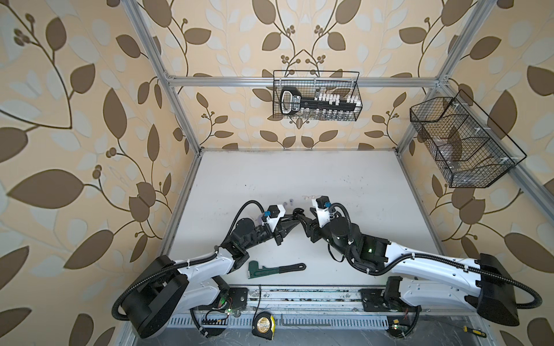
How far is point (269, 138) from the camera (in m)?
1.20
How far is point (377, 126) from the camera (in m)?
1.13
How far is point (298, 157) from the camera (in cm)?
124.2
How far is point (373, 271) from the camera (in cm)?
53.5
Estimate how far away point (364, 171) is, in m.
1.14
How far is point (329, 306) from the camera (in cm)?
74.0
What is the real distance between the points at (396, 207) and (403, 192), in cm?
11.2
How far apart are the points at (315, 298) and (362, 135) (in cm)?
84.4
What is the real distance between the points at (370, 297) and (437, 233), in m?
0.47
